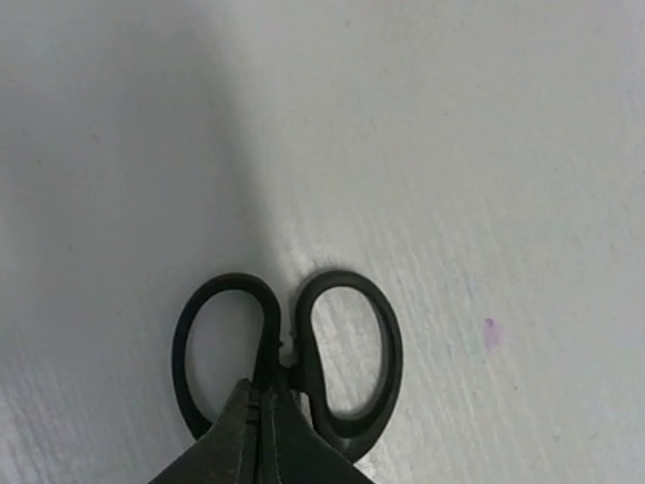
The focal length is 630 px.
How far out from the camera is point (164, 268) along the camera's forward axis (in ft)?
0.509

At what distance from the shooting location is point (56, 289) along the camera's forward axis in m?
0.151

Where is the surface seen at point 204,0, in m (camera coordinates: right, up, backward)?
(-0.029, 0.058, -0.156)

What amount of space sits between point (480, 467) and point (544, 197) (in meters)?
0.074

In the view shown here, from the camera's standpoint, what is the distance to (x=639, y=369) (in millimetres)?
178

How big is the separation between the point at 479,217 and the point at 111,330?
0.325 feet

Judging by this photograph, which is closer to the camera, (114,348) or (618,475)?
(114,348)

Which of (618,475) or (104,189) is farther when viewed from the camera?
(618,475)

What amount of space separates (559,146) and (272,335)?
3.53 inches

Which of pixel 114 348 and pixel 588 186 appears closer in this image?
pixel 114 348

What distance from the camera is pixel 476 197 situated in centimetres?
16.9

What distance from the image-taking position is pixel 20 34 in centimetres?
14.9

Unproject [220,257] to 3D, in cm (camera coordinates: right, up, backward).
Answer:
(-2.6, -0.4, -15.8)

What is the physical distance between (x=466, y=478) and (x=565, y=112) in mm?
100

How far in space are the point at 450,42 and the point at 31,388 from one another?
137 mm

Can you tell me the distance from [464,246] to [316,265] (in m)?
0.040

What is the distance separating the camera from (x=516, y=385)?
0.564 feet

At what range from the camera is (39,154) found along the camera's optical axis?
0.150 m

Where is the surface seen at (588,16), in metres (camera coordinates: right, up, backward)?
(0.068, 0.057, -0.173)

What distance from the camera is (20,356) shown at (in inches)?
5.87

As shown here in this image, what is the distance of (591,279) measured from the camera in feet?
0.574
